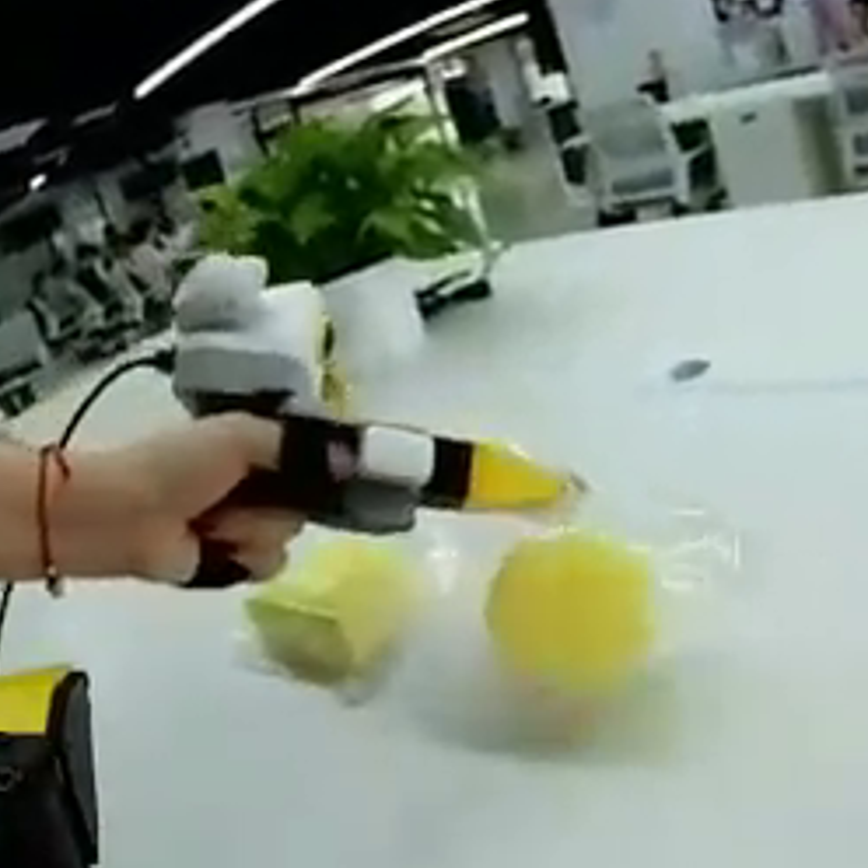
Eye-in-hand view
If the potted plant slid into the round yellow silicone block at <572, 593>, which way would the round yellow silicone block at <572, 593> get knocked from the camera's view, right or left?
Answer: right
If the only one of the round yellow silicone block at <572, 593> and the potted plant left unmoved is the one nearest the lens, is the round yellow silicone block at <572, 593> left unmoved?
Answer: yes
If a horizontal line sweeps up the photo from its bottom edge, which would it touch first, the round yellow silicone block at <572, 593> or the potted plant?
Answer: the round yellow silicone block
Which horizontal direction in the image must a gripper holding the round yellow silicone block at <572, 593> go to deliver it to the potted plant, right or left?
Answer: left
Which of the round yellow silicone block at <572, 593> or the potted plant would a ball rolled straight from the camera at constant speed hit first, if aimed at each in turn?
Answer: the round yellow silicone block
